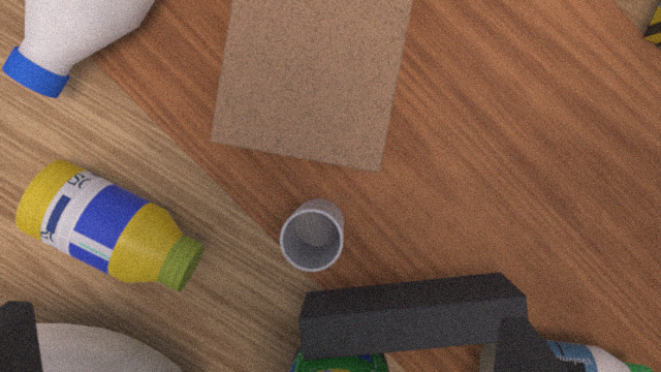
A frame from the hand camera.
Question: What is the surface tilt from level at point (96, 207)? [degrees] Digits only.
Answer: 36

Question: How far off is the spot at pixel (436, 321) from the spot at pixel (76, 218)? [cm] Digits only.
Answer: 19.7

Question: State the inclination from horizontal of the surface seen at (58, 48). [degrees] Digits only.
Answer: 45

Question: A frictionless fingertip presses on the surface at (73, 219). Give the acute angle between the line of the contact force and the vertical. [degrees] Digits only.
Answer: 9

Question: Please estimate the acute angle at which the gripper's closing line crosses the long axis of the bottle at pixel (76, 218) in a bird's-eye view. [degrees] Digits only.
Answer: 24

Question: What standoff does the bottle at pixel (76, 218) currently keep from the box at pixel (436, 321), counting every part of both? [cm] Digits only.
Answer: 6.6

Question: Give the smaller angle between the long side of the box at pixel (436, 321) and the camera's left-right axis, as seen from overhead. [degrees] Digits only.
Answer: 7

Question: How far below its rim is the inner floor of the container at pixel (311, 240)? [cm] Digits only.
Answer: 5.1

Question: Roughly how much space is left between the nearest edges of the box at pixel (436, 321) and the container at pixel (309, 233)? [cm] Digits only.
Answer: 2.6

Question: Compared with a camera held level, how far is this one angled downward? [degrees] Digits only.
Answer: 84

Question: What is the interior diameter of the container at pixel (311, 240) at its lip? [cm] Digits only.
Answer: 2.9

